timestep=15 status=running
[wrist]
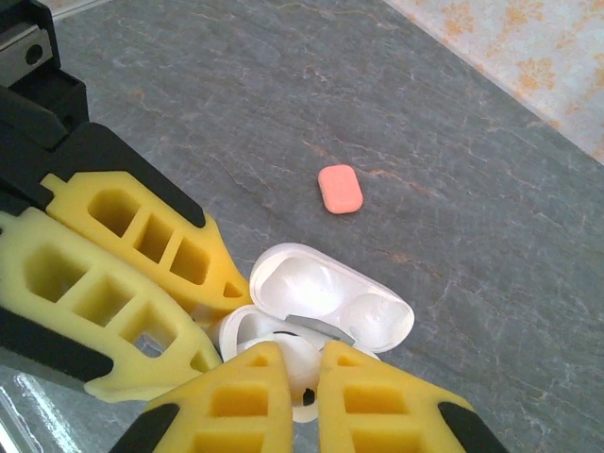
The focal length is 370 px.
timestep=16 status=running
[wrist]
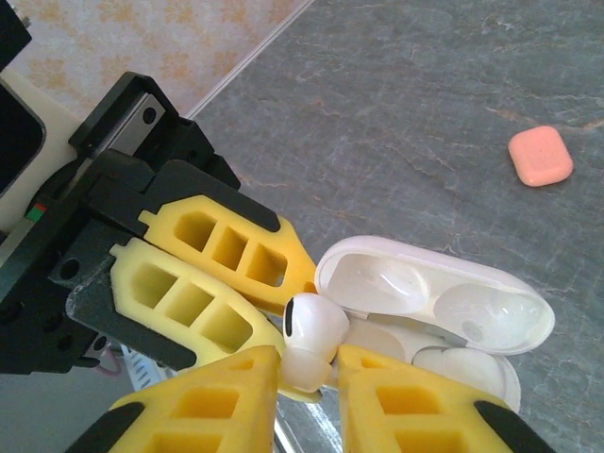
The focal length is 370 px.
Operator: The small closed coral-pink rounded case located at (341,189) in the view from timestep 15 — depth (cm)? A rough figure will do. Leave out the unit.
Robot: 42
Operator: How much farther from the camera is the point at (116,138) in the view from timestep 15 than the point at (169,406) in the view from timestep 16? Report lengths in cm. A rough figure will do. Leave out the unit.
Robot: 3
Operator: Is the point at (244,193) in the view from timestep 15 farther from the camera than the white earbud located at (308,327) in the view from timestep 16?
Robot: Yes
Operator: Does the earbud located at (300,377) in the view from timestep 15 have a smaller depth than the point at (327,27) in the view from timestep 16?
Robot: Yes
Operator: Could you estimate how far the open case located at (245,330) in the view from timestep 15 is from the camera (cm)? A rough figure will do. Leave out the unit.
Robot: 10
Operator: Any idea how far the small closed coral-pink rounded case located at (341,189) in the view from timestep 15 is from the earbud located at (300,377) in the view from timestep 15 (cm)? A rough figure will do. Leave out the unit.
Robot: 34
